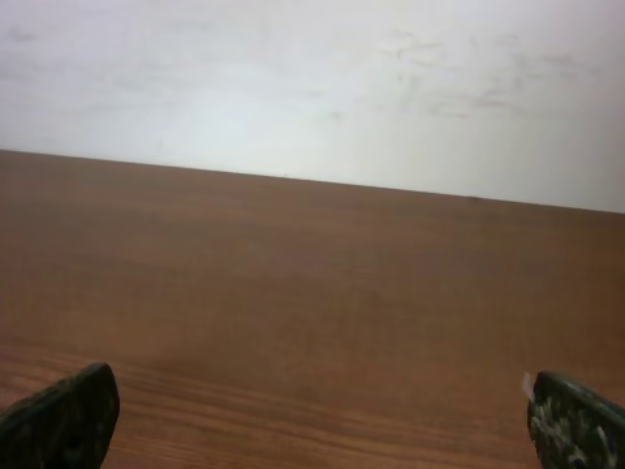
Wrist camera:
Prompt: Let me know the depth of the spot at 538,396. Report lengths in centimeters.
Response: It's 9.0 cm away.

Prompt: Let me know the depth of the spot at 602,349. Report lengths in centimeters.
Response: It's 34.3 cm away.

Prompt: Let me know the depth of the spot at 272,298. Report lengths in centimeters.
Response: It's 38.9 cm away.

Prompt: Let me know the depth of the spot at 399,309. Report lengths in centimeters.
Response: It's 38.1 cm away.

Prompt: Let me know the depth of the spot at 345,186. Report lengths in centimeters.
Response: It's 61.6 cm away.

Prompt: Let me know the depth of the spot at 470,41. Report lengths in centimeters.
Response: It's 50.7 cm away.

